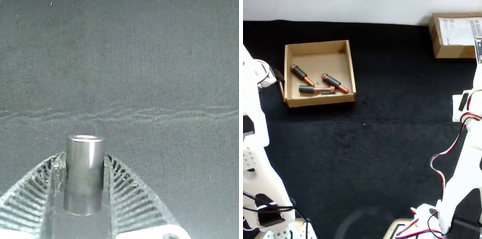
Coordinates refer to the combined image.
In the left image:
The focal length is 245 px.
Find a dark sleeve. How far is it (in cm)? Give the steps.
Position in the image: (85, 175)
Edge pixels: (67, 174), (104, 176)
Apparent size = sqrt((104 - 67)**2 + (176 - 174)**2) = 37 px
Physical size ~ 1.9 cm
Distance from the camera = focal length * physical size / apparent size = 245 * 1.9 / 37 = 12.6 cm
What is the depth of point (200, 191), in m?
0.299
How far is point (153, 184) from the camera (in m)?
0.290
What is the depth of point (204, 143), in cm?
30.5
